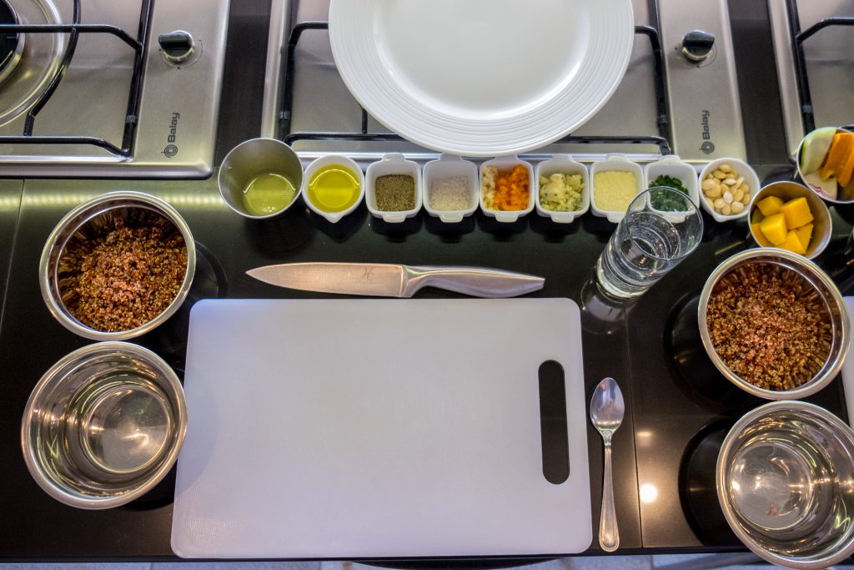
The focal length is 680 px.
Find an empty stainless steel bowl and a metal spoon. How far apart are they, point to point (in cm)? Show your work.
Empty stainless steel bowl: at (104, 426), depth ≈ 70.3 cm
Metal spoon: at (607, 426), depth ≈ 70.7 cm
Difference in the image plane ≈ 52.4 cm
Depth difference = 70.7 − 70.3 = 0.4 cm
Total distance = √(difference in the image plane² + depth difference²) = √(52.4² + 0.4²) = 52.4 cm
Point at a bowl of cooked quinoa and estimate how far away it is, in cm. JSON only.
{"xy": [118, 265], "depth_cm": 71.5}
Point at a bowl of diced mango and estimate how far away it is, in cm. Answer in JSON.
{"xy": [790, 219], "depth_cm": 73.4}
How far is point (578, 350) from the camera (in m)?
0.730
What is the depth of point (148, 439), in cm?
70.0
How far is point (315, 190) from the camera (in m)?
0.765
